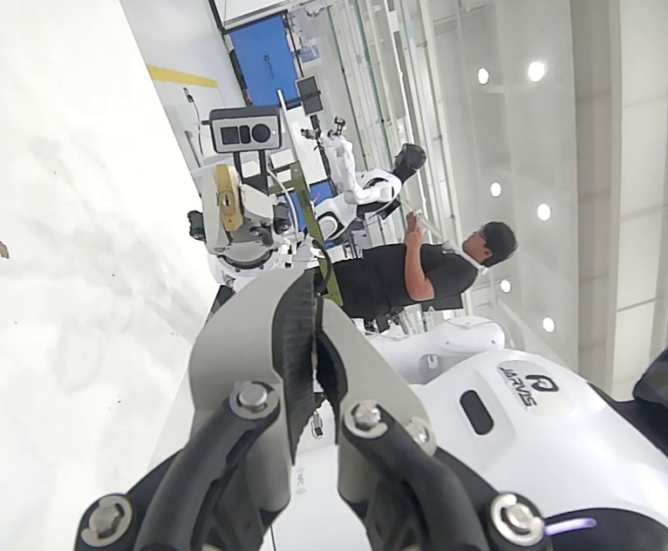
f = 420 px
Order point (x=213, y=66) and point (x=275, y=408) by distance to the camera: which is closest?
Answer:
point (x=275, y=408)
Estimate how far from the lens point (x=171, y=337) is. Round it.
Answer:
55 cm
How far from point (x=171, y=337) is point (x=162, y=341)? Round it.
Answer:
3 cm
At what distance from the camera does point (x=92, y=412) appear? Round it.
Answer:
35 cm
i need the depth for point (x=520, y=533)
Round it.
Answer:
7 cm
